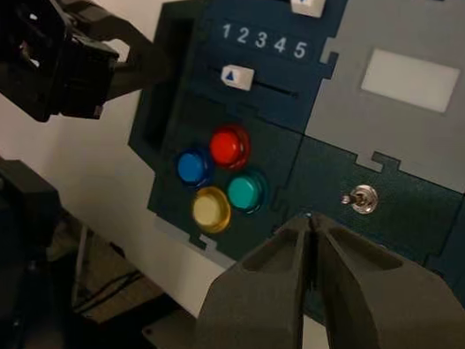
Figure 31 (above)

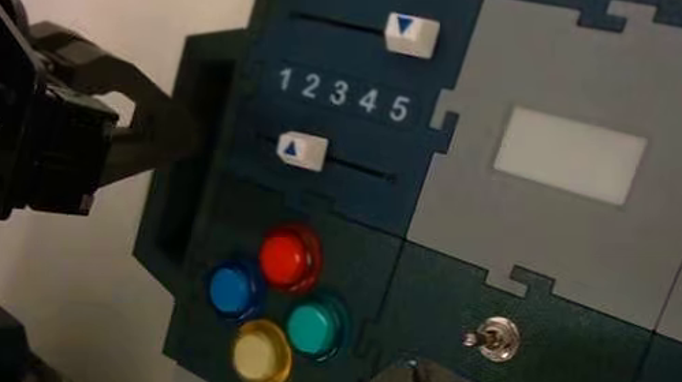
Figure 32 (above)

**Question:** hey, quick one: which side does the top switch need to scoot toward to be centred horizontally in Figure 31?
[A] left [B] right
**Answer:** A

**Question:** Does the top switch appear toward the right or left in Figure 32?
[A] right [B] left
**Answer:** A

